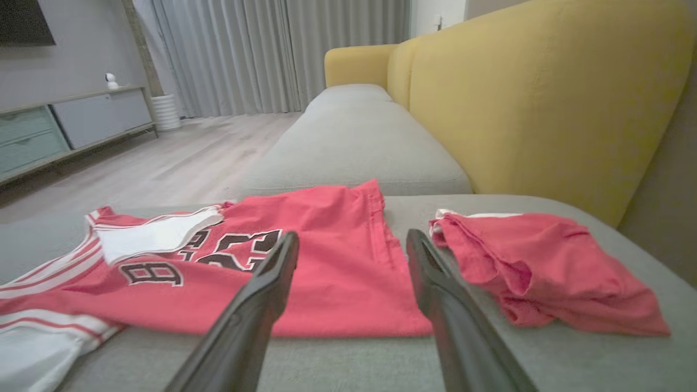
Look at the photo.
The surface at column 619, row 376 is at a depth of 176 mm.
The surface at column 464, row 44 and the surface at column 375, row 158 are 428 mm apart.
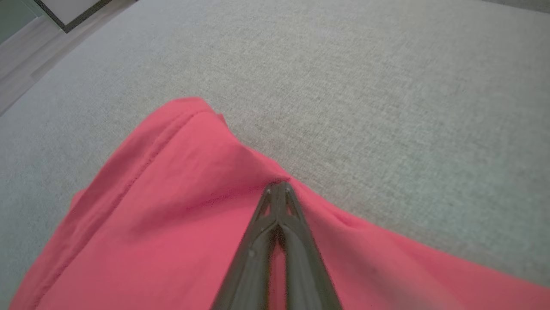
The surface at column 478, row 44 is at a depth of 136 mm.
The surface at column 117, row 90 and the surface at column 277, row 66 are 180 mm apart.
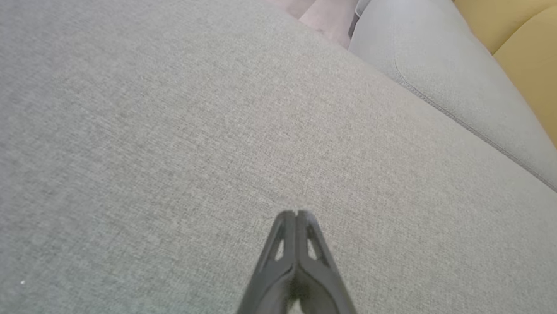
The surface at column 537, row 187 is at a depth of 371 mm.
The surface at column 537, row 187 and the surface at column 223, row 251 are 426 mm apart.
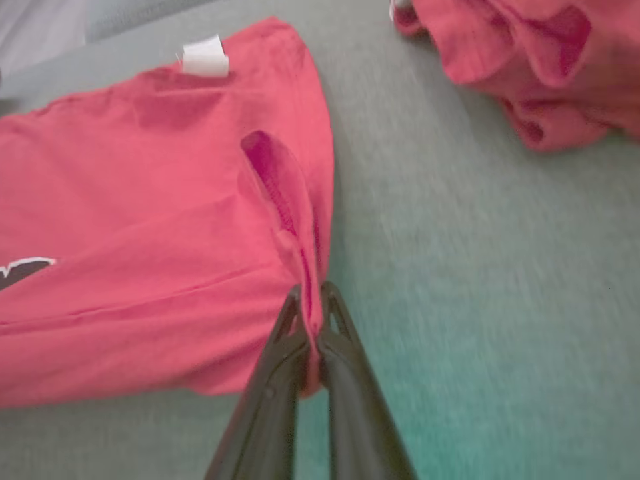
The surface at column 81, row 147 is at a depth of 198 mm.
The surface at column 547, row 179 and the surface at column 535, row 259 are 40 mm apart.
